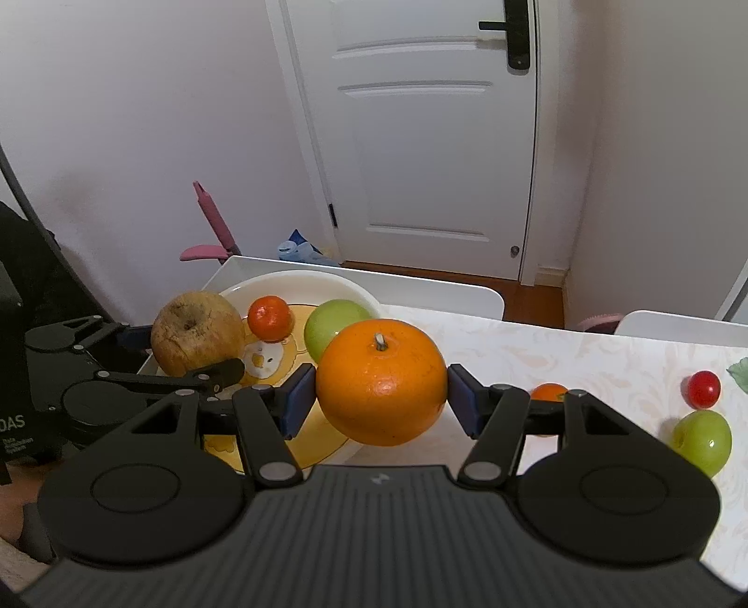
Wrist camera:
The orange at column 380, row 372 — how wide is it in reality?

Measured across, the orange at column 380, row 372 comes to 49mm.

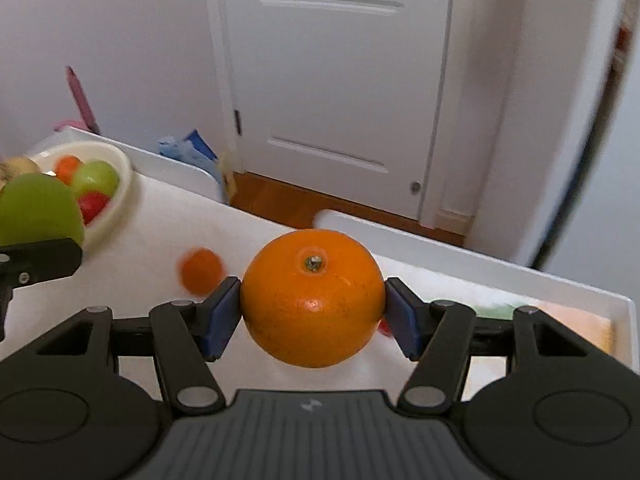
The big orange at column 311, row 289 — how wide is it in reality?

Measured across, the big orange at column 311, row 289 comes to 48mm.

